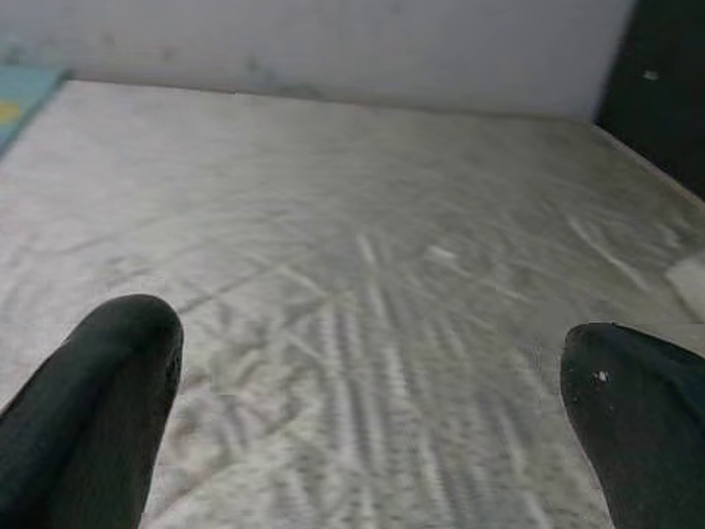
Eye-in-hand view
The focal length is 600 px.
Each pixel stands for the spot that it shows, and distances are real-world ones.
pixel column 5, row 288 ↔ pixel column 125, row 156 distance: 0.364 meters
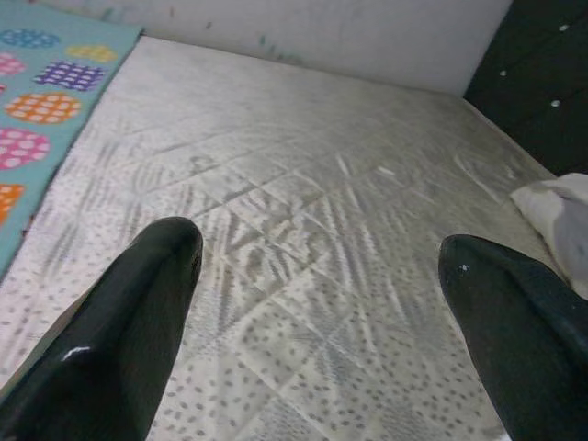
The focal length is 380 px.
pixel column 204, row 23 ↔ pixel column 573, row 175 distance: 1.101 meters
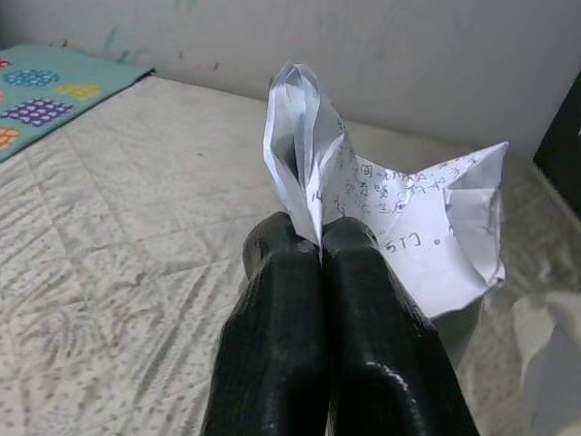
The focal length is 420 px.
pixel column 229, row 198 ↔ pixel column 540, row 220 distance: 0.676 meters
